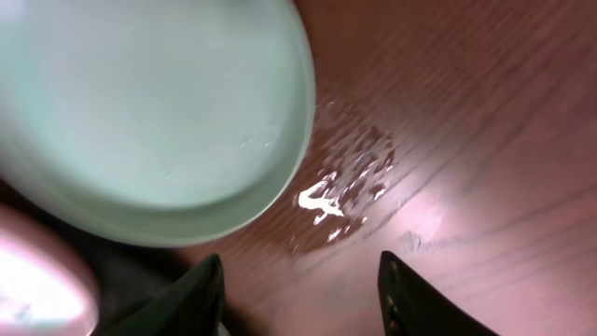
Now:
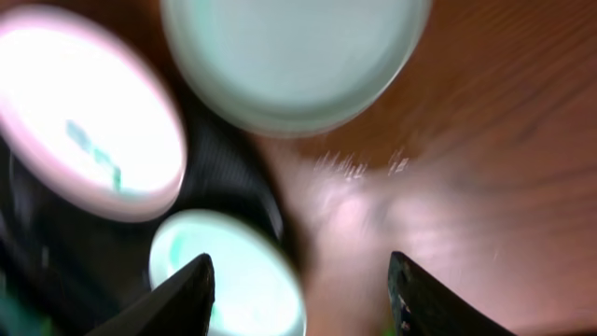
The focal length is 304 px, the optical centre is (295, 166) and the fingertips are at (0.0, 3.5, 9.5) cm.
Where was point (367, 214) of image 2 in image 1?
[323, 291]
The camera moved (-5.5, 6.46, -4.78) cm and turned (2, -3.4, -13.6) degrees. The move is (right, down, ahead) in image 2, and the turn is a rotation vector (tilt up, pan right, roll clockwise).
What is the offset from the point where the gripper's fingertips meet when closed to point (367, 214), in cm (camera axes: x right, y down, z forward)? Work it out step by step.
Match in image 1: (323, 291)
Lens distortion: small
Corrected for the turn = (323, 291) rotated by (-2, 3.4, 13.6) degrees = (310, 309)
Shift in y = 309 - 214 = 95 px
Pixels from centre = 309 - 166 = 143 px
Depth = (focal length · move down - pixels from centre · move ahead) / shift = (304 · 6.46 - 143 · (-4.78)) / 95 = (1963.84 - (-683.54)) / 95 = 2647.38 / 95 = 27.9 cm
Right of the camera = (x - centre x) · depth / focal length = (367 - 295) · 27.9 / 304 = 6.6 cm
Down from the camera = (y - centre y) · depth / focal length = (214 - 166) · 27.9 / 304 = 4.4 cm
From the fingertips = (right, down, depth) - fingertips = (6.6, 4.4, 27.9) - (0.0, 3.5, 9.5) = (6.6, 0.9, 18.4) cm
Would closing now pinch that exact spot? no
